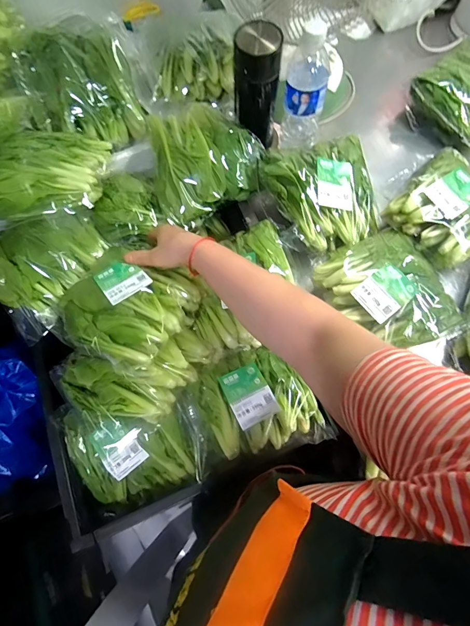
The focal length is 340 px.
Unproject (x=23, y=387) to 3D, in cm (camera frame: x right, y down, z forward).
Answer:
(-32.1, 11.4, 51.6)

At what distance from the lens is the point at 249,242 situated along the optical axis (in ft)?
1.72

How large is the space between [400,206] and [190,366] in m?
0.40

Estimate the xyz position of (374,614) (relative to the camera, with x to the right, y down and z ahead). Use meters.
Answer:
(0.071, 0.155, 0.174)

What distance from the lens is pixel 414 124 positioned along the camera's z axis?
653 mm

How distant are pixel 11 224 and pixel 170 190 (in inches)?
10.07

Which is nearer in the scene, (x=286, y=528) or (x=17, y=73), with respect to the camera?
(x=286, y=528)

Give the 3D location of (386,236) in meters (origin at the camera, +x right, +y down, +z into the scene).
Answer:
(0.237, -0.120, 0.533)

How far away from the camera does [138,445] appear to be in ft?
1.56

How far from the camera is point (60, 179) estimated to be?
50.1cm

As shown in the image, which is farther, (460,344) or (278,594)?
(460,344)

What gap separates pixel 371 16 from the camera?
742 mm

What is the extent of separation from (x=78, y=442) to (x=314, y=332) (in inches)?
15.03

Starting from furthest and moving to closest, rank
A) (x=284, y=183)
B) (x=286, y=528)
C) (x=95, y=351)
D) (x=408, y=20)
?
(x=408, y=20) → (x=284, y=183) → (x=95, y=351) → (x=286, y=528)

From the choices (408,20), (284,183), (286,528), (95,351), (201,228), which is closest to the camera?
(286,528)

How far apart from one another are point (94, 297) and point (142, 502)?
32.7 centimetres

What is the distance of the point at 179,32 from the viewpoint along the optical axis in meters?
0.58

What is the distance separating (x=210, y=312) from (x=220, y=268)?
12.0cm

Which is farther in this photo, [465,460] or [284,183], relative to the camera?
[284,183]

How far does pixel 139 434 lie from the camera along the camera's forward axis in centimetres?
47.5

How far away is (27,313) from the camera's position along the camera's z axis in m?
0.55

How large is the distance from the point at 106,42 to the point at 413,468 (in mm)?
705

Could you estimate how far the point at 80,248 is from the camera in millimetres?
548
